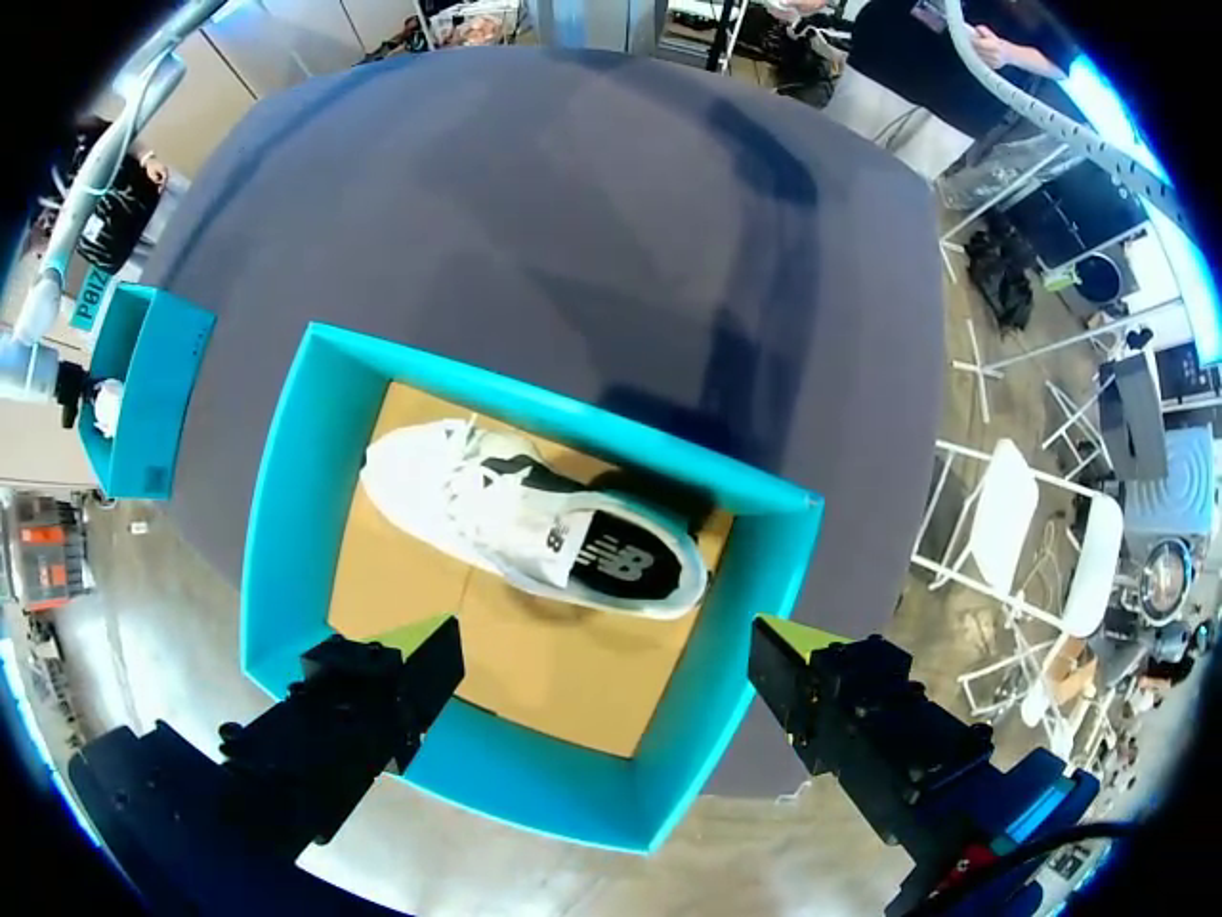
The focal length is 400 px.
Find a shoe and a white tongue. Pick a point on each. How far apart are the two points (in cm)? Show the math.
Shoe: at (472, 491), depth ≈ 26.9 cm
White tongue: at (545, 549), depth ≈ 24.7 cm
Offset in the image plane ≈ 6.4 cm
Depth offset = 26.9 - 24.7 = 2.2 cm
Distance = √(offset in the image plane² + depth offset²) = √(6.4² + 2.2²) = 6.8 cm
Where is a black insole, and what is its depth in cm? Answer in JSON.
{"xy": [625, 562], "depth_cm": 30.4}
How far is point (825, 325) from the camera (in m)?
0.373
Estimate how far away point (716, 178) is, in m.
0.382
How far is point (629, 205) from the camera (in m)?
0.377
